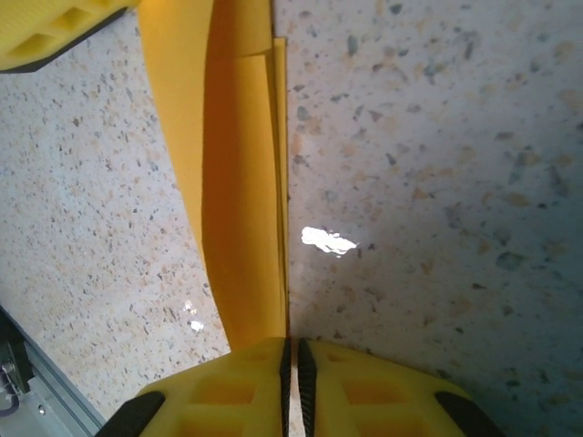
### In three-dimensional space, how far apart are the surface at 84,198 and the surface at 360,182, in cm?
around 12.9cm

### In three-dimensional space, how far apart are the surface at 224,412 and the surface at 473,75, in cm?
around 6.5cm

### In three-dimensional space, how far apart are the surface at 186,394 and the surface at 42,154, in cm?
around 15.3cm

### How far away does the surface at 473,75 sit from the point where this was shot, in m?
around 0.052m

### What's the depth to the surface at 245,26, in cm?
around 7.2cm

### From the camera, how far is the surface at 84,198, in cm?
around 14.9cm

